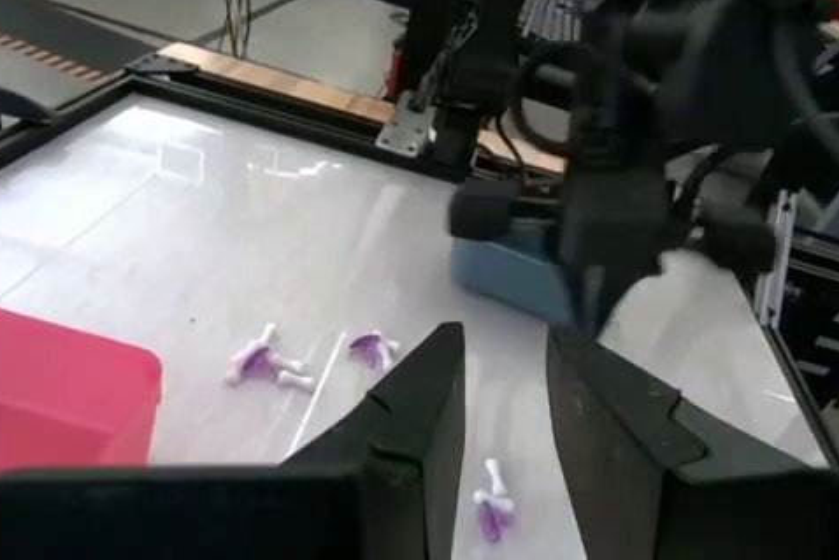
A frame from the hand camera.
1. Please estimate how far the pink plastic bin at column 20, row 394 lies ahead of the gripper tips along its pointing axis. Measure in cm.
~16.8 centimeters
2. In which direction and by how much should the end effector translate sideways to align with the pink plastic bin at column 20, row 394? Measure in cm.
left 25.2 centimeters
